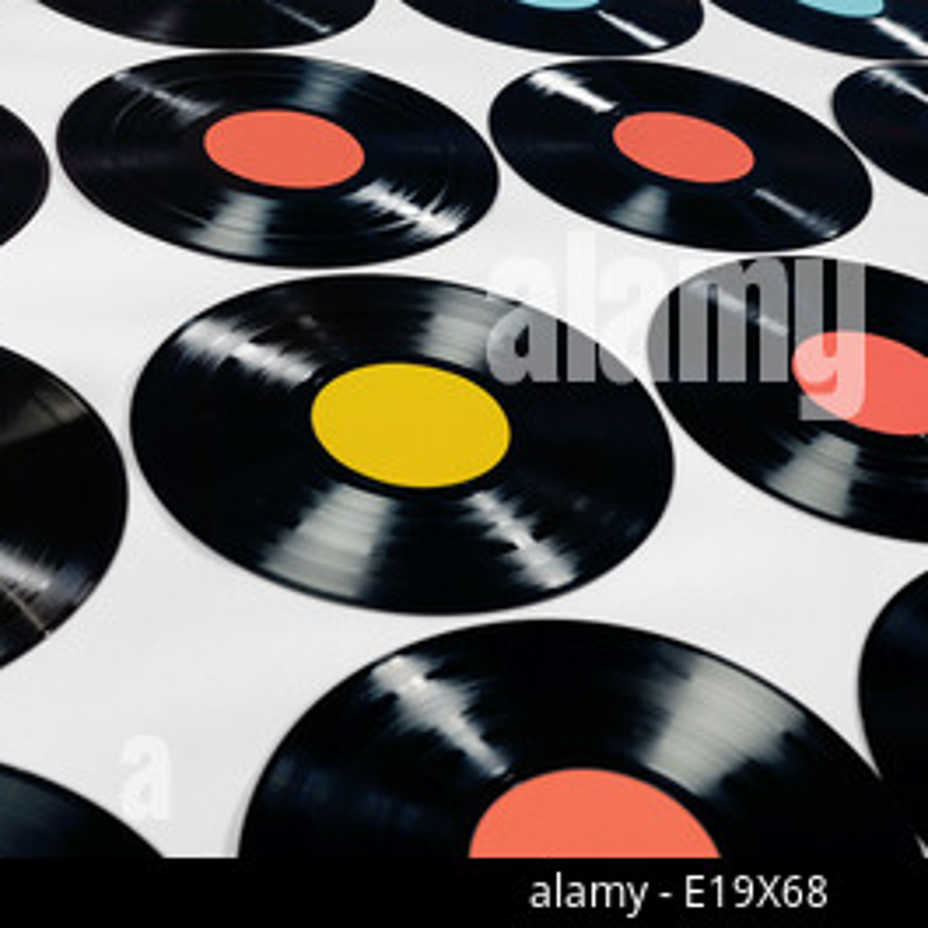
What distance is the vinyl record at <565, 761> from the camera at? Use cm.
approximately 89 centimetres

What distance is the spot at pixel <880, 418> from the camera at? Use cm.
approximately 116 centimetres

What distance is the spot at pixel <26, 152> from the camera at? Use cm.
approximately 118 centimetres

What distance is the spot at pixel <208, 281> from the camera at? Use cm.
approximately 112 centimetres

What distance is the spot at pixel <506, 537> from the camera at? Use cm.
approximately 100 centimetres

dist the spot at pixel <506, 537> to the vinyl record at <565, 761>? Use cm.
approximately 14 centimetres

